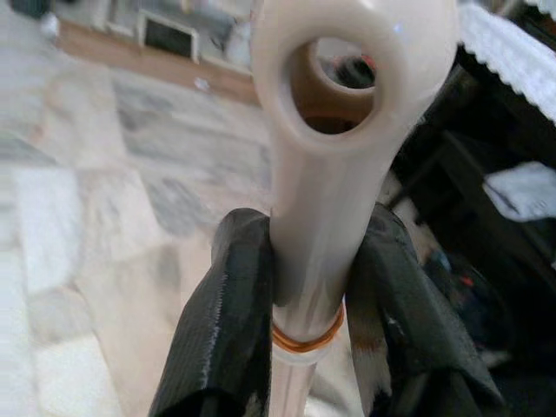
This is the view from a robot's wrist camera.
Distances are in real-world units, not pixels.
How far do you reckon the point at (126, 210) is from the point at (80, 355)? 378 mm.
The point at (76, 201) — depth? 902 mm.
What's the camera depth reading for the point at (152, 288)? 847 mm.
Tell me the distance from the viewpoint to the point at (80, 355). 703 mm.
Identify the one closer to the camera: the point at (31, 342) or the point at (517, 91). The point at (31, 342).
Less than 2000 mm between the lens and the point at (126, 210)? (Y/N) Y.
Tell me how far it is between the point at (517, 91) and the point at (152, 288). 1163 mm.
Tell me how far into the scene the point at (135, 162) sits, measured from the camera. 1070 mm.
